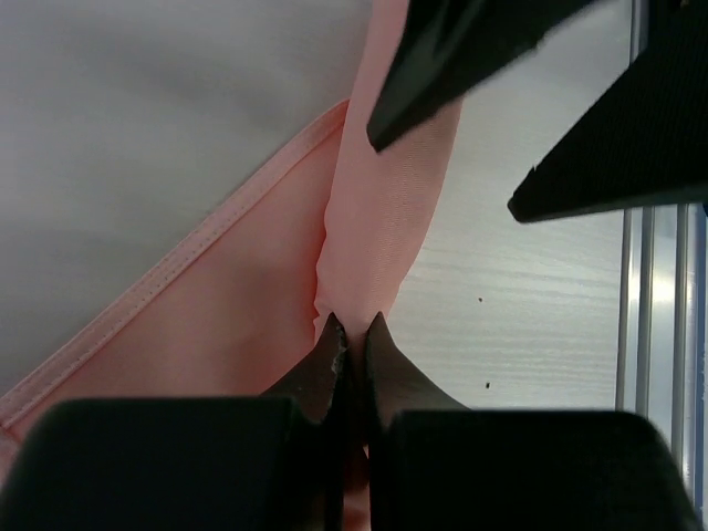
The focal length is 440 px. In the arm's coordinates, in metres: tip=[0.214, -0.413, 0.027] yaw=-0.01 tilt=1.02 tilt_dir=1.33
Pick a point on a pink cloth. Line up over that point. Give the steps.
Pink cloth: at (237, 303)
Where the gripper would land: (337, 320)
Gap right in the picture ≈ -0.038 m
Gap up in the picture ≈ 0.007 m
Picture right, in the arm's axes = (cos(yaw), sin(yaw)) = (cos(-0.01), sin(-0.01)) = (1.000, -0.010)
Picture up, in the arm's axes = (-sin(yaw), cos(yaw)) = (0.010, 1.000)
Move = gap right * picture right + gap up * picture up = -0.038 * (1.000, -0.010) + 0.007 * (0.010, 1.000) = (-0.038, 0.007) m
Target = tip + move = (0.214, -0.413) + (-0.038, 0.007) = (0.176, -0.406) m
Length of the move = sqrt((-0.038)^2 + 0.007^2) = 0.039 m
Lined up before the move (within 0.02 m)? 0.039 >= 0.02, so no
